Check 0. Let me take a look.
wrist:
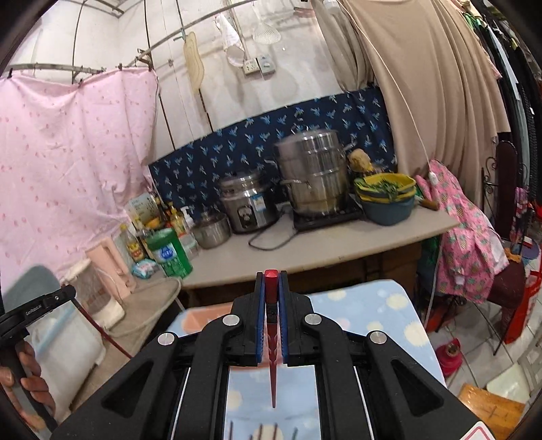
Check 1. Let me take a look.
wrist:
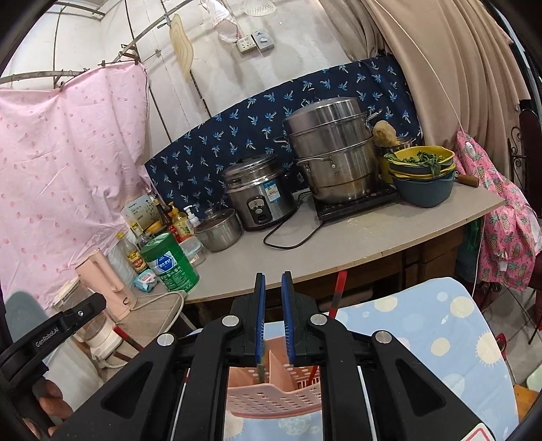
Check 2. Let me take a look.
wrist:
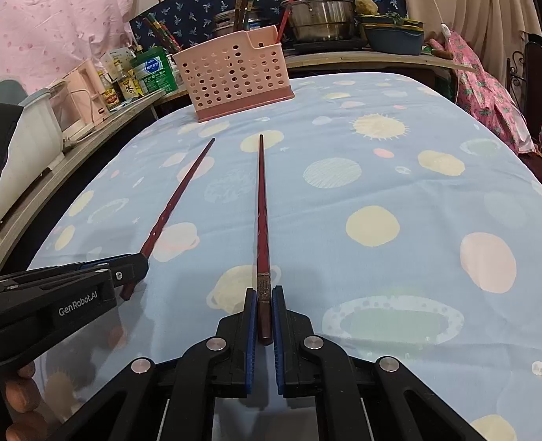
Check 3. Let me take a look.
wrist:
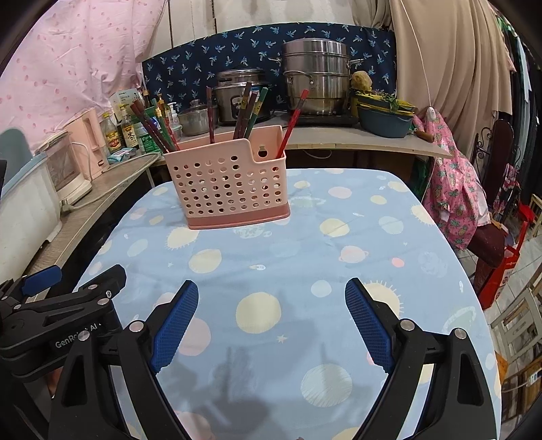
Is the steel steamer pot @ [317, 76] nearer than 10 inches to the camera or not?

no

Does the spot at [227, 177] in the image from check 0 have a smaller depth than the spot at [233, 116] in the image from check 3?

no

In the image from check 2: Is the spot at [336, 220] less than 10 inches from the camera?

yes

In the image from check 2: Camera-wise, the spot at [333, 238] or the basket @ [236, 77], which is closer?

spot at [333, 238]

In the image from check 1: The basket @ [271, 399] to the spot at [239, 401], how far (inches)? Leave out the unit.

1.8

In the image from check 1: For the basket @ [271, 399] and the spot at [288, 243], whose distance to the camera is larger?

spot at [288, 243]

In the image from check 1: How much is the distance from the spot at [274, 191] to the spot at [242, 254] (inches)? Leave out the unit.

10.1

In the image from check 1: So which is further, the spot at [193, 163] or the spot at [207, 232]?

spot at [193, 163]

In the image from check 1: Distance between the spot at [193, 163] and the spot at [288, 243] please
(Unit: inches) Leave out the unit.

27.6

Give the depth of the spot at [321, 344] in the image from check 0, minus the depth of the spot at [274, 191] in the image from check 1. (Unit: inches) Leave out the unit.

-27.6

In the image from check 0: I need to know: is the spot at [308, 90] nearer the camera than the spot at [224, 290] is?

no

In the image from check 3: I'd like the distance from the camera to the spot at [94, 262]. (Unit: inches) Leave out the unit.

12.1

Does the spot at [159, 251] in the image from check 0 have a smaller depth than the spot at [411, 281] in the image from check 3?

no

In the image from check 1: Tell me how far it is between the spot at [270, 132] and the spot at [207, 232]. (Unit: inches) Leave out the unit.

20.9

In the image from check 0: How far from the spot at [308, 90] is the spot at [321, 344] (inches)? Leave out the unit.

50.4

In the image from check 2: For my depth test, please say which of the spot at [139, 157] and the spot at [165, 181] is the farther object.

spot at [139, 157]

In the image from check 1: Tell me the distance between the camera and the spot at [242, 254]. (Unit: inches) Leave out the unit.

28.1

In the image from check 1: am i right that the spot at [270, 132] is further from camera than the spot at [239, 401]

yes

